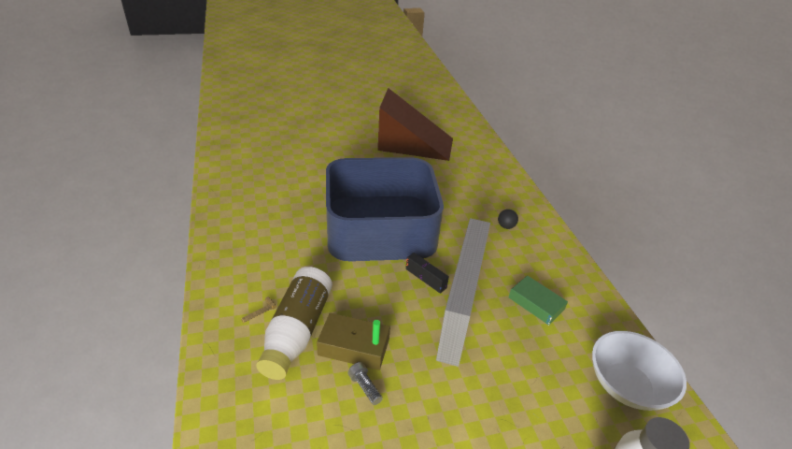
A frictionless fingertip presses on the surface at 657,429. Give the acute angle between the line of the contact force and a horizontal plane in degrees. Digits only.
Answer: 90
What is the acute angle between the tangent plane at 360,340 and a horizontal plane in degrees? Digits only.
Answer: 0
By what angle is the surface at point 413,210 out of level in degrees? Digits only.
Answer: 0
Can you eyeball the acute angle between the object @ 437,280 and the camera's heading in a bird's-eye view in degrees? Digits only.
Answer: 49
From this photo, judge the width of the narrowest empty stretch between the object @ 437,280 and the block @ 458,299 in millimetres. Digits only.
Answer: 9
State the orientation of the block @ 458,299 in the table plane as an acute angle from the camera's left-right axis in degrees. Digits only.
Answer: 74
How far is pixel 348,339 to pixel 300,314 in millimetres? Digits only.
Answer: 56
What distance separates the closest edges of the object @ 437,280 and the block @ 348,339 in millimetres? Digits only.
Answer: 91
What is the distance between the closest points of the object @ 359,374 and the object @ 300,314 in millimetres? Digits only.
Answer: 50
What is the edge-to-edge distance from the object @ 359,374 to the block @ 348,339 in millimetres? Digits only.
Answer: 4
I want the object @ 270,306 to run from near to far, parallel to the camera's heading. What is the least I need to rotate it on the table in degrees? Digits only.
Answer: 48
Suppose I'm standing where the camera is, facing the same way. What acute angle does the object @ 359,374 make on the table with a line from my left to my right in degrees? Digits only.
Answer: 57
